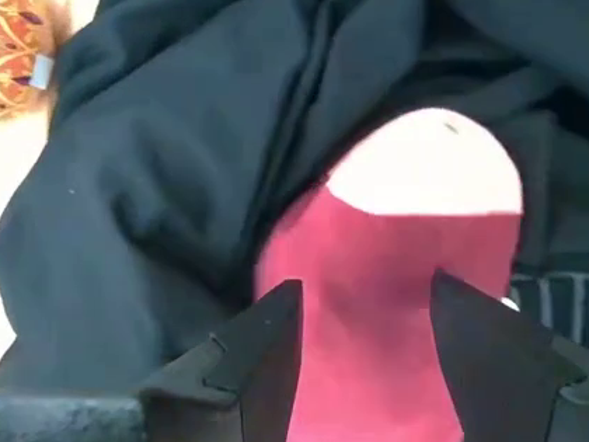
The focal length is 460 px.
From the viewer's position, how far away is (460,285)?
0.09 m

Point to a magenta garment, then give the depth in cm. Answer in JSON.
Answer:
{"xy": [370, 327], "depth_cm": 11.9}

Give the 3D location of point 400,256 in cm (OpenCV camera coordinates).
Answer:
(2.7, 0.9, 11.4)

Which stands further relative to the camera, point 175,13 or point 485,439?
point 175,13

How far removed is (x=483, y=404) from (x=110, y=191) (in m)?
0.10

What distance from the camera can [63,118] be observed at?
0.14 meters

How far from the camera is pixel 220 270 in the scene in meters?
0.13

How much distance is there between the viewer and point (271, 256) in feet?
0.42

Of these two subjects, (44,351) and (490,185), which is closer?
(490,185)

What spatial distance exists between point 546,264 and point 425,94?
0.181 ft

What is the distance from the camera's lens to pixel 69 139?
135 mm

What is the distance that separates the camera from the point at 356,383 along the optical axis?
0.12 meters

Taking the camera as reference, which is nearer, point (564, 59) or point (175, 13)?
point (564, 59)

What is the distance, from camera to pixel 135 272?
0.12 metres

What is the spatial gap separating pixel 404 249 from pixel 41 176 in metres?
0.11

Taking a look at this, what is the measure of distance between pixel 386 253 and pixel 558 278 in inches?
1.94

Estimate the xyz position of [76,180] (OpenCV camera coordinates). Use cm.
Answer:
(-6.0, -1.1, 13.1)

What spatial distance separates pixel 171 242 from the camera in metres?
0.13
